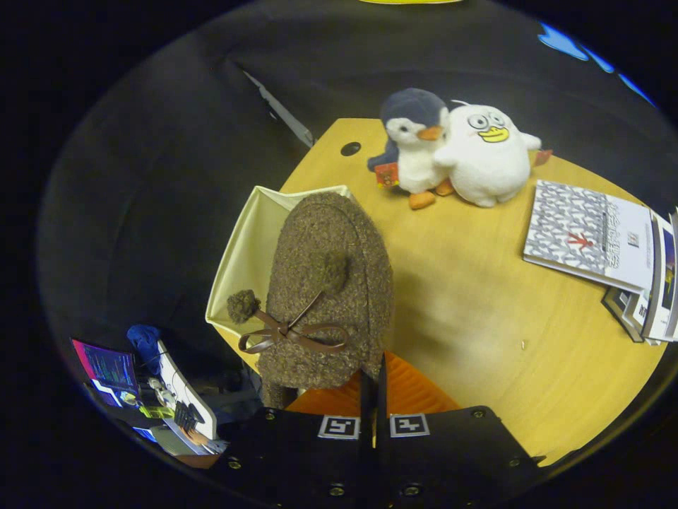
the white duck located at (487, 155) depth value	24.3 cm
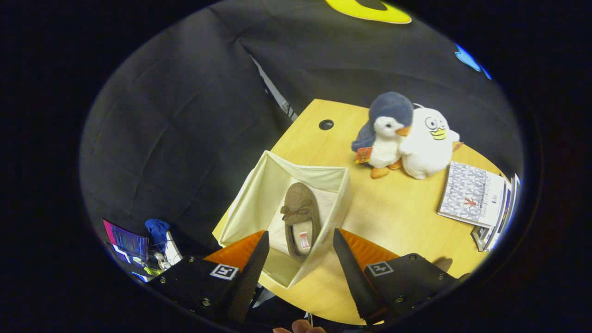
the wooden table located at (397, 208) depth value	31.6 cm
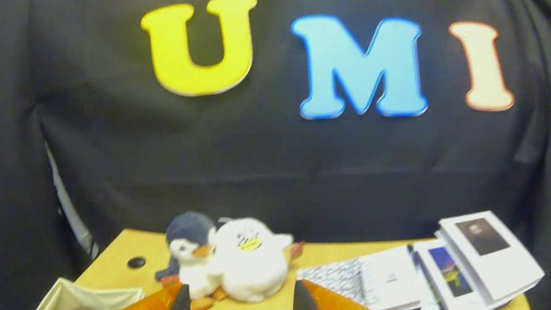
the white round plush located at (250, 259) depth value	46.5 cm
